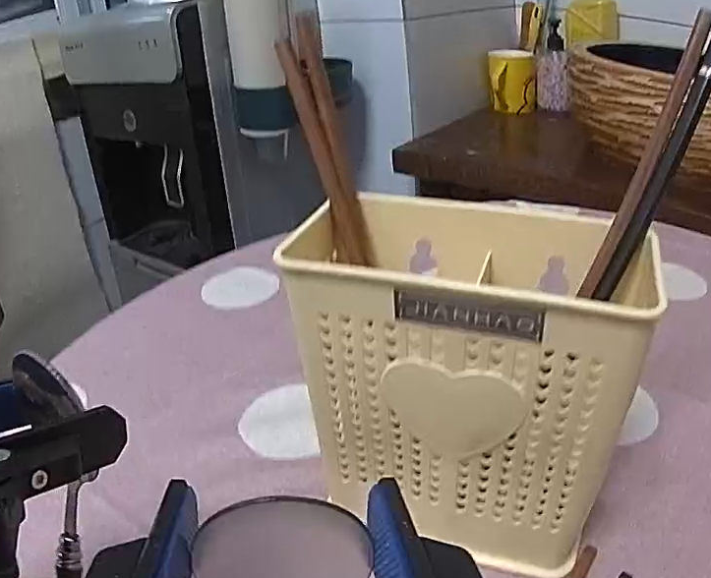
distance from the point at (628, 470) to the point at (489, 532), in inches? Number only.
4.4
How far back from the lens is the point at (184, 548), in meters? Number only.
0.102
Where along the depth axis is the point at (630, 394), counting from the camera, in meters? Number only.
0.198
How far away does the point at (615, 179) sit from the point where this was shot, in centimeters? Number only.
71.0
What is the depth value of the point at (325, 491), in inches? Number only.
12.6
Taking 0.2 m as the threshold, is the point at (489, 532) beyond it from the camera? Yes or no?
Yes
